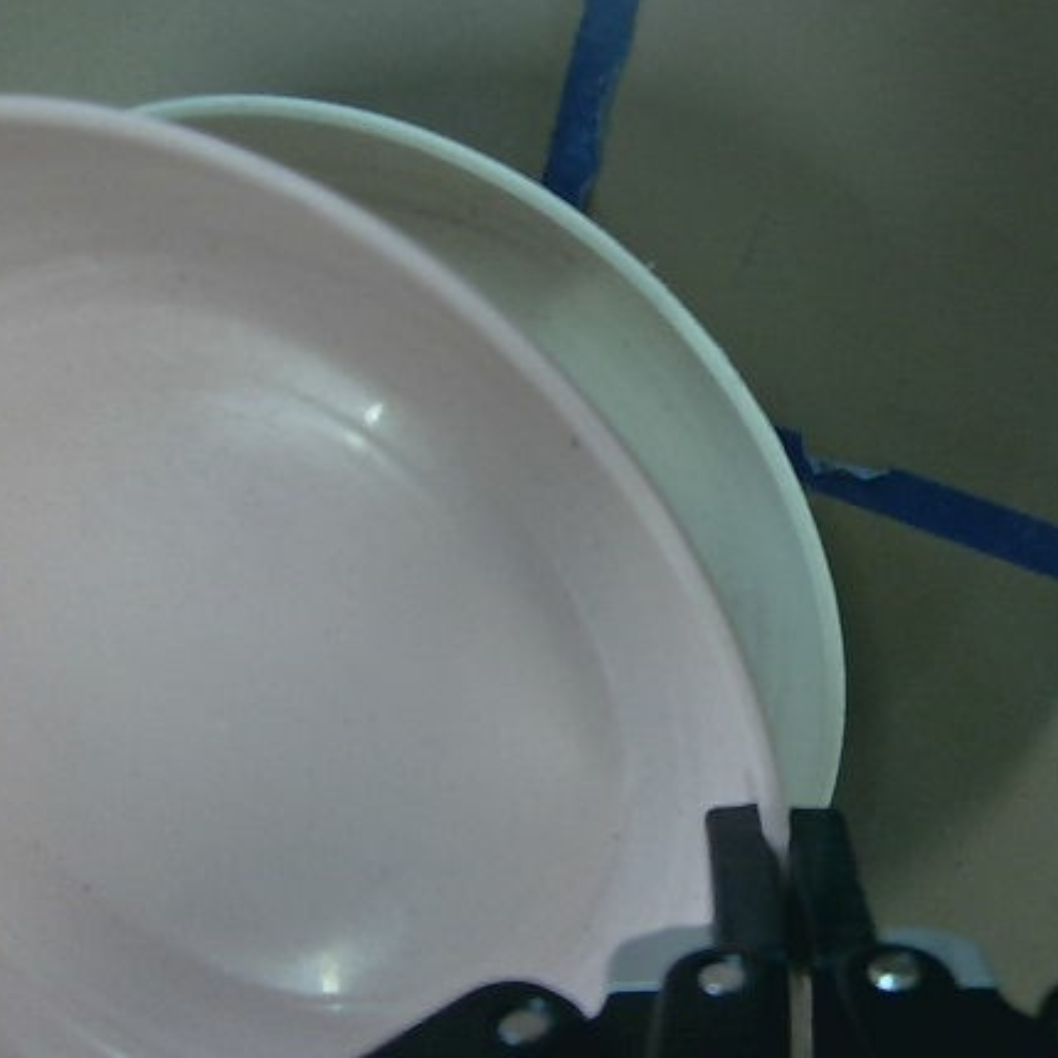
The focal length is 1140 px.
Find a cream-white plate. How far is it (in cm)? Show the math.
Position in the image: (652, 381)
Opposite edges: (307, 99), (845, 669)
Apparent size = sqrt((845 - 307)^2 + (669 - 99)^2) = 784 px
Real size ≈ 12.8 cm
Distance from the camera = focal length * real size / apparent size = 1140 * 12.8 / 784 = 18.6 cm
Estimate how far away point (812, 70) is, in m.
0.19
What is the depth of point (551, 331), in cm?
19.6
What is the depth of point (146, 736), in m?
0.19
